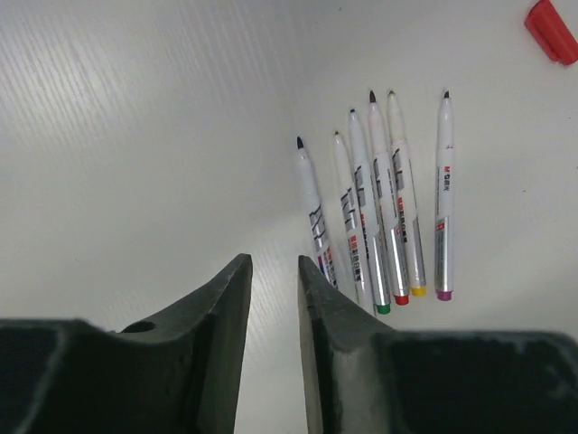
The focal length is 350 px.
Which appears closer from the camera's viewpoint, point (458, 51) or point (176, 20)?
point (176, 20)

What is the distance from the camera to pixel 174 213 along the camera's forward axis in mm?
206

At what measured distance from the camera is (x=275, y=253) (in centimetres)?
21.9

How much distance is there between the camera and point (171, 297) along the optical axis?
21.7 cm

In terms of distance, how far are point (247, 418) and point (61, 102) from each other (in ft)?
0.742

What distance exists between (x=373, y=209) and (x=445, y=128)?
0.065 meters

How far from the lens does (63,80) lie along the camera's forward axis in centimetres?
18.5

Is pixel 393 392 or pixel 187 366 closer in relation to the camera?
pixel 393 392

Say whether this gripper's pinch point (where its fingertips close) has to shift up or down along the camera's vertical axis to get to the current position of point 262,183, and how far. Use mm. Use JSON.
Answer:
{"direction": "up", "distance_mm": 40}

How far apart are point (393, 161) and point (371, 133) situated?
0.072ft

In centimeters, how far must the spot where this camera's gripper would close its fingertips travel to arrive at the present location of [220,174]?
8.2

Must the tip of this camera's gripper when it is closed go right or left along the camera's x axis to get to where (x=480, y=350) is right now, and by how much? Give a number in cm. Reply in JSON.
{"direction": "right", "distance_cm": 1.7}

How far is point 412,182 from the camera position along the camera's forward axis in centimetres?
21.4

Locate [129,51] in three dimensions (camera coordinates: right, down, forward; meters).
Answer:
(-0.084, -0.089, 0.186)

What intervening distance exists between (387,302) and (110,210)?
17.8 cm

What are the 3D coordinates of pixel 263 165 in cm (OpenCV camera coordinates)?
(-1.4, -3.1, 20.7)

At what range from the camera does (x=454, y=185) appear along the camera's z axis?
224 mm

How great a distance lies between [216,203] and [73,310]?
108 millimetres

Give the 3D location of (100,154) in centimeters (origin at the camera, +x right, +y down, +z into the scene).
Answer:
(-10.4, -3.6, 19.5)

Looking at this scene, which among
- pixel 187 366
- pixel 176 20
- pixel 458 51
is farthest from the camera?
pixel 458 51

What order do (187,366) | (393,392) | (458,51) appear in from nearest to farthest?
(393,392) < (187,366) < (458,51)

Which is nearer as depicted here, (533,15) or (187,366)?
(187,366)

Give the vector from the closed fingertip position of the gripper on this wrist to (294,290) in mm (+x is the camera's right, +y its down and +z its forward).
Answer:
(3, 27, 76)

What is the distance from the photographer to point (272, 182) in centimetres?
20.9

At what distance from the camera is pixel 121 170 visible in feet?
0.649

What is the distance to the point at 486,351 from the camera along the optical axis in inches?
1.29

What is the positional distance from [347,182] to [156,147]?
0.111 meters
